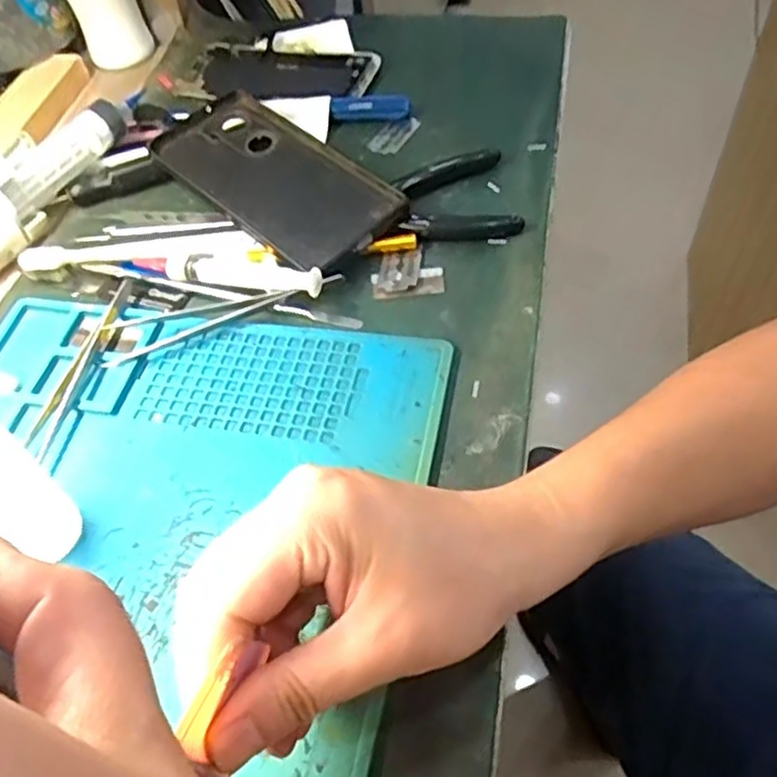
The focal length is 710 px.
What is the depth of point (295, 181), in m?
0.421
